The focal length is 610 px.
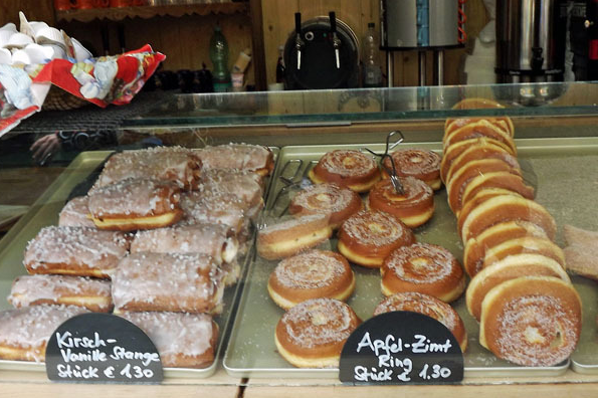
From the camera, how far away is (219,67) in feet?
10.2

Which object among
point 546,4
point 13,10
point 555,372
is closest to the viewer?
point 555,372

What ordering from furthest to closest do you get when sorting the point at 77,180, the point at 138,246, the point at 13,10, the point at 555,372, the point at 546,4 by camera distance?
1. the point at 13,10
2. the point at 546,4
3. the point at 77,180
4. the point at 138,246
5. the point at 555,372

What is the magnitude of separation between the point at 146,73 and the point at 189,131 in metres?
0.11

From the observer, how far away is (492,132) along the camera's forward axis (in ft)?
3.30

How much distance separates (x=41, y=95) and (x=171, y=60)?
8.23 ft

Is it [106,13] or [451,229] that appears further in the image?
[106,13]

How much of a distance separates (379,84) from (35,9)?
5.54ft

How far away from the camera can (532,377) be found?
2.51ft

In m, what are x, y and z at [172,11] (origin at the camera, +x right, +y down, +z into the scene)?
(-0.60, -0.88, 2.88)

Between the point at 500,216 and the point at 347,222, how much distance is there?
0.24m

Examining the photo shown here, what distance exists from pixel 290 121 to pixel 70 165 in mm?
481

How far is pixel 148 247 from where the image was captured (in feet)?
2.97

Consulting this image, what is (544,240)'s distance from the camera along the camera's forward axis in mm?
856

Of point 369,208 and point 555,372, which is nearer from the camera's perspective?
point 555,372

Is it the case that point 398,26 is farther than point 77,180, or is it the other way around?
point 398,26

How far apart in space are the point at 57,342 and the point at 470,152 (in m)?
0.72

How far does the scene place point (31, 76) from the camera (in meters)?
0.83

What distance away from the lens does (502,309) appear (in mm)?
788

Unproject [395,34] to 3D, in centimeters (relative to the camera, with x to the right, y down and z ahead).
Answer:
(40, -69, 256)

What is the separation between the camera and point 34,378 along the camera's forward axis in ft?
2.75

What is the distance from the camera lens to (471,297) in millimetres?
847

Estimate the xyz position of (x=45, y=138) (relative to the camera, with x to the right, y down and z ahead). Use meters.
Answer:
(-0.39, -0.09, 0.94)
